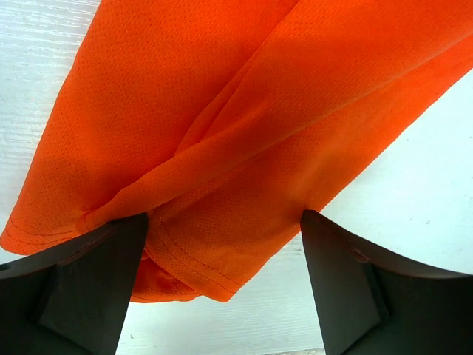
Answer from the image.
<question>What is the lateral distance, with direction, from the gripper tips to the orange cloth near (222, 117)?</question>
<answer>right 0.1 cm</answer>
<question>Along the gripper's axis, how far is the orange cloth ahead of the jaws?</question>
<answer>1.5 cm</answer>
